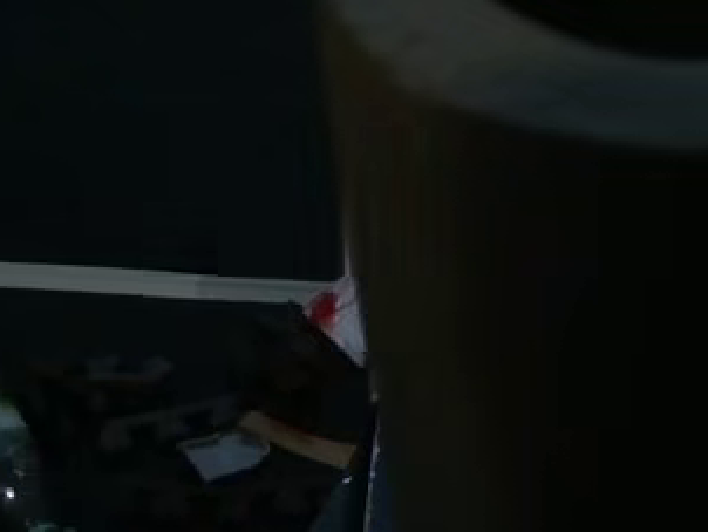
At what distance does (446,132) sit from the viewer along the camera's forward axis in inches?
1.76

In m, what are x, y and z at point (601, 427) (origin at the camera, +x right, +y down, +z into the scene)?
(0.014, 0.009, 0.052)

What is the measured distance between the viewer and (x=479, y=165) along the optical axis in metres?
0.04

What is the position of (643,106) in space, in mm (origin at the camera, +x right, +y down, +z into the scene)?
(13, -7, 43)

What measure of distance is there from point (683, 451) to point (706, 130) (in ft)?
0.06

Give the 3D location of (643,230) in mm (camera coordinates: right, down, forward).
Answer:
(14, -2, 45)

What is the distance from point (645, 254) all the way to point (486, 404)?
1.4cm

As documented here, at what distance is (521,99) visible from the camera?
0.04m

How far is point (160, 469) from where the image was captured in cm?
91.3

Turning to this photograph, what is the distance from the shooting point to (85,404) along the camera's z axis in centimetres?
92.5

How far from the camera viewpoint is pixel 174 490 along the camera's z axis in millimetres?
889

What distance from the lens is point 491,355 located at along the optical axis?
0.171 ft

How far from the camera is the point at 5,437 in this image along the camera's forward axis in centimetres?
87.6

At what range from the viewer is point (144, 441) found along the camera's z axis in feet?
3.04
